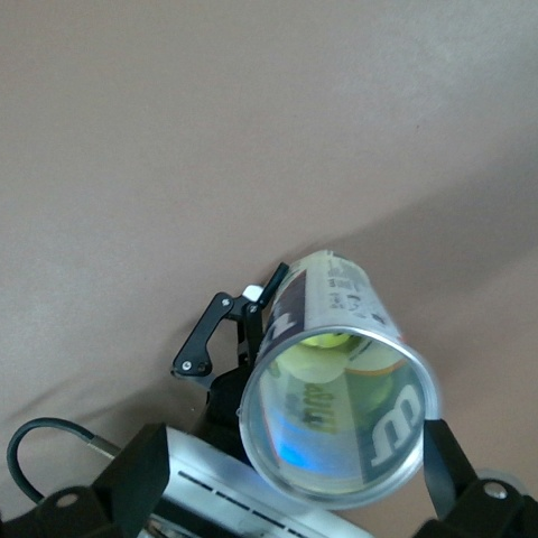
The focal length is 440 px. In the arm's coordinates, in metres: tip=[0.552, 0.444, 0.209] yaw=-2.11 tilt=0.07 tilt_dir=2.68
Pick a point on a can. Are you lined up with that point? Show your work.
Can: pixel (339, 400)
Where the gripper would land: (308, 296)
Gap right in the picture ~ 0.018 m
Gap up in the picture ~ -0.017 m
Picture right, in the arm's axes = (cos(yaw), sin(yaw)) = (cos(-2.11), sin(-2.11)) = (-0.513, -0.858)
Picture up, in the arm's axes = (-sin(yaw), cos(yaw)) = (0.858, -0.513)
Move = gap right * picture right + gap up * picture up = 0.018 * (-0.513, -0.858) + (-0.017) * (0.858, -0.513) = (-0.024, -0.007) m
Target = tip + move = (0.552, 0.444) + (-0.024, -0.007) = (0.528, 0.437) m
Distance to move = sqrt((-0.024)**2 + (-0.007)**2) = 0.025 m
Lined up (within 0.02 m)? 0.025 >= 0.02, so no
